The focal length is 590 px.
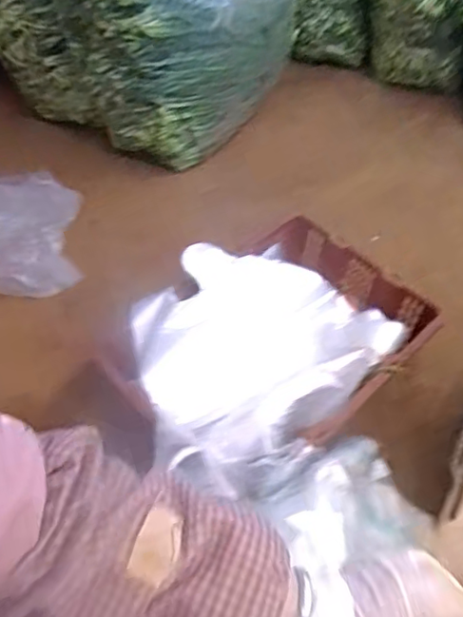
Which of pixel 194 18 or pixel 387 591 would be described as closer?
pixel 387 591

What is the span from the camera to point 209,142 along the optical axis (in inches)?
50.25

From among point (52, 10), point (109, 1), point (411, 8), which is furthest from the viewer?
point (411, 8)

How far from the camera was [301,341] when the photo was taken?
91.9 cm

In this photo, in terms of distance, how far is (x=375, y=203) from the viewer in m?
1.247

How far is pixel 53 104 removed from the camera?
54.02 inches

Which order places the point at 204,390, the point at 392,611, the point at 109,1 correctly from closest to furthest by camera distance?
the point at 392,611 < the point at 204,390 < the point at 109,1

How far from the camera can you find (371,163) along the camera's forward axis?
51.15 inches

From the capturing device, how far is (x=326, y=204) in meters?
1.254

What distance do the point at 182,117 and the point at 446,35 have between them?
70.3 centimetres

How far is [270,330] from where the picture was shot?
3.010ft

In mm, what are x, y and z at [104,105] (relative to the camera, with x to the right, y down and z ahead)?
(-271, -437, 1235)

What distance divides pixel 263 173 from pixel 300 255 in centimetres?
32.0

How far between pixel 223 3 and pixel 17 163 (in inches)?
23.70

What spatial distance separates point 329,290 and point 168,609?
0.674m

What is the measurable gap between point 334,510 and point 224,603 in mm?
358

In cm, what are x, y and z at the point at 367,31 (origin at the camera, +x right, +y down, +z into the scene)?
(35.5, -72.4, 146.3)

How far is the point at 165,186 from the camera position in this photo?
4.245 ft

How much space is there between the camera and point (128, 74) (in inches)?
44.63

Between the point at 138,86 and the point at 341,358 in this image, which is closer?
the point at 341,358

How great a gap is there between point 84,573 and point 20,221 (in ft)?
3.037

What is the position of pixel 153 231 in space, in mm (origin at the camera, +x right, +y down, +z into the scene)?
(-167, -171, 1271)

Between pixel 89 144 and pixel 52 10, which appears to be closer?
pixel 52 10
